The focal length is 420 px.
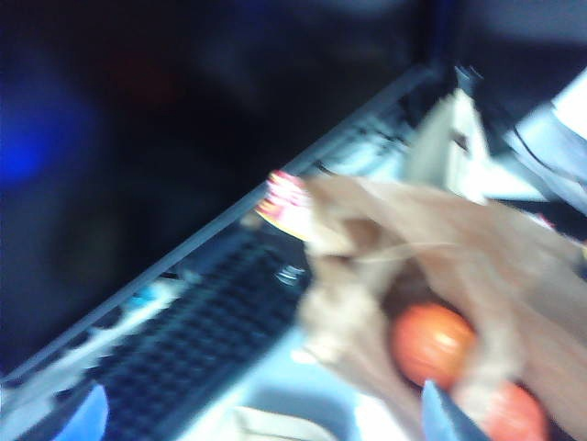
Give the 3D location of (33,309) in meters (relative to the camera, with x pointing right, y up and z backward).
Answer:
(-0.233, -0.076, -0.364)

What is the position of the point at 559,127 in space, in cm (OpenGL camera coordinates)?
(36.2, 13.2, -58.8)

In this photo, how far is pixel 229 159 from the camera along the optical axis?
41.6 cm

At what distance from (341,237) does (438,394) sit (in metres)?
0.243

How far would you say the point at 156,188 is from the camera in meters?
0.373

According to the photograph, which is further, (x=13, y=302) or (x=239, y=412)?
(x=239, y=412)

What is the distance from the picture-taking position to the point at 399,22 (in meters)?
0.470

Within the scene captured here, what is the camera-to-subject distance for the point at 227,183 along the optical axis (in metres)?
0.436

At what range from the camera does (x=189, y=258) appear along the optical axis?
1.872ft

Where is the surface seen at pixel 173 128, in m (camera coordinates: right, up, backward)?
(-0.105, 0.077, -0.345)

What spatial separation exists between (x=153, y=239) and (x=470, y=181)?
1.244 ft

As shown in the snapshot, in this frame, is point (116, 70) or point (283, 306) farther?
point (283, 306)

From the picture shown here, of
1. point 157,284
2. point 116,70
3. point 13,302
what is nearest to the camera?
point 116,70

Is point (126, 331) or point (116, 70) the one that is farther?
point (126, 331)

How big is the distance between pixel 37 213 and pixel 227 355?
277 mm

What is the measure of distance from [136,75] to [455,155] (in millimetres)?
356

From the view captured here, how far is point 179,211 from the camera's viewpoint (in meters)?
0.413

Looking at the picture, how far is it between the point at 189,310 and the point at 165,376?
0.081 metres

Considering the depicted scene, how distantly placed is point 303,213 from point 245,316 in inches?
9.32

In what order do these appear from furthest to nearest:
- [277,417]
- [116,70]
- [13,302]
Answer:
[277,417] → [13,302] → [116,70]

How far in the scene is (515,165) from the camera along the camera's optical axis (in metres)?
0.603

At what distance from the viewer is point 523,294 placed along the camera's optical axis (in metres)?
0.271

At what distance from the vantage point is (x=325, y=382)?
1.647 ft
